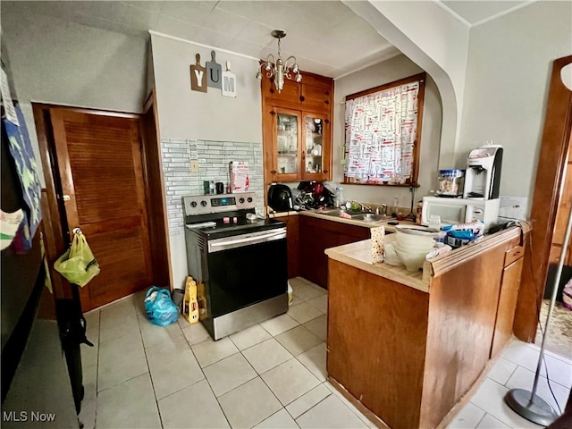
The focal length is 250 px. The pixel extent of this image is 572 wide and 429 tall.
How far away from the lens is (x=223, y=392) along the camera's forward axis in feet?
5.16

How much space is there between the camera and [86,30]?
205 cm

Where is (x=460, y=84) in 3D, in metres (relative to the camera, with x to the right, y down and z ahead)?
(1.44, -1.07, 2.09)

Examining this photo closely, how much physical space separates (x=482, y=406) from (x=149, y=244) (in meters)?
3.10

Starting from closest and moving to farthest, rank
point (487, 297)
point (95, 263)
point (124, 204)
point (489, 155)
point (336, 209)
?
point (487, 297) < point (489, 155) < point (95, 263) < point (124, 204) < point (336, 209)

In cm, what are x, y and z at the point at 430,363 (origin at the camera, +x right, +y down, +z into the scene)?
(63, 65, 111)

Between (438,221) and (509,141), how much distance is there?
2.80 ft

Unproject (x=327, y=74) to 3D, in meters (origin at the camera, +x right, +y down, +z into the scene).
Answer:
(0.51, -1.71, 3.11)

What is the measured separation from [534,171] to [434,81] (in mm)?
1024

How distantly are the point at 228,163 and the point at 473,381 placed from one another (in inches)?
99.3

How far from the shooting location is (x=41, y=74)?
2.00 metres

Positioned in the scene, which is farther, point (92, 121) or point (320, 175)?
point (320, 175)

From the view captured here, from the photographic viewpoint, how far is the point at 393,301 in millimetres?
1162

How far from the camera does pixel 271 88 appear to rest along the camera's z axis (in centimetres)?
280

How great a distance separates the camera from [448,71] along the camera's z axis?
6.47 ft

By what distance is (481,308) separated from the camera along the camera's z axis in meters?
1.44

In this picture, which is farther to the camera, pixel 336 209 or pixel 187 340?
pixel 336 209

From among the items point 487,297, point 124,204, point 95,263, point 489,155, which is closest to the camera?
point 487,297

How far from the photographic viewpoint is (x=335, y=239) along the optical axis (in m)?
2.63

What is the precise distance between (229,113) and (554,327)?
349 centimetres

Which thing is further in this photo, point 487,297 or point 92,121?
point 92,121

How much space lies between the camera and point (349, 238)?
2.48m

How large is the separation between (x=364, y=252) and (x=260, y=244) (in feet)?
3.31
